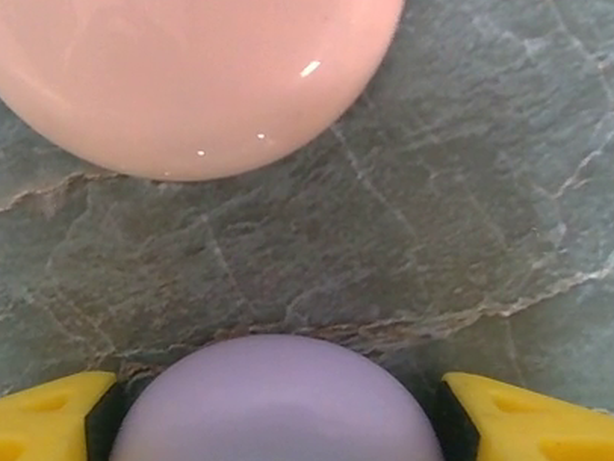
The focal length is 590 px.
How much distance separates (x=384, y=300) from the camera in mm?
89

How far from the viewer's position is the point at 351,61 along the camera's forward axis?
0.06m

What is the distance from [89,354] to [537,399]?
0.07m

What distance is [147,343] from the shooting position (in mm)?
91

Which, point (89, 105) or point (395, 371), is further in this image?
point (395, 371)

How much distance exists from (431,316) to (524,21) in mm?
43

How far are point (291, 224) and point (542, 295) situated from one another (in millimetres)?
39

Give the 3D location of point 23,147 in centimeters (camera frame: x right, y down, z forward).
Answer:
(-3.9, -1.1, 7.9)

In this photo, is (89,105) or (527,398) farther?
(527,398)

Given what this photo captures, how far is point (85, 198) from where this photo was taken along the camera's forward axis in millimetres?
82

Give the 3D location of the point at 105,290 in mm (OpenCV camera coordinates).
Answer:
(-30, 9, 88)

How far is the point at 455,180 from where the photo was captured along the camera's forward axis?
0.08 meters

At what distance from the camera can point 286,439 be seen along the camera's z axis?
0.08 meters

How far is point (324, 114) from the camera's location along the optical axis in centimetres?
6.2

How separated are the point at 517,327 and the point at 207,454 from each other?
49mm

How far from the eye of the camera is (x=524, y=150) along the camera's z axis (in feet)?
0.27

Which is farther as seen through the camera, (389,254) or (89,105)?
(389,254)

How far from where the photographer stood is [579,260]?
88mm

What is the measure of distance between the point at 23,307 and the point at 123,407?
0.070 feet

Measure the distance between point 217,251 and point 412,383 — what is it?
37 millimetres

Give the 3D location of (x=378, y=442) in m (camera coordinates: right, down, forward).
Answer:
(0.009, 0.027, 0.079)
